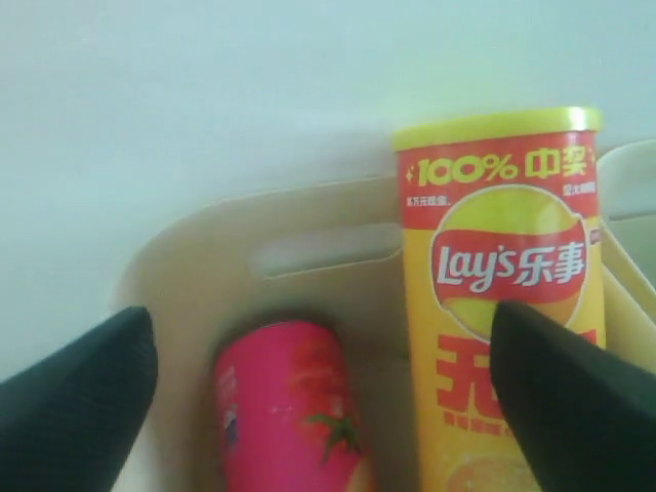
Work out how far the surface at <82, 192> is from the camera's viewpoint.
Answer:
19.1 cm.
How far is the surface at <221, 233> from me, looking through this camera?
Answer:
20.4 cm.
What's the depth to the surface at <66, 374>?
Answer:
8.2 cm.
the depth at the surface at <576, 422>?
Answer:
7.8 cm.
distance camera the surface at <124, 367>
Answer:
9.4 cm.
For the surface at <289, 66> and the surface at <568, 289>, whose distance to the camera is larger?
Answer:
The surface at <289, 66>.
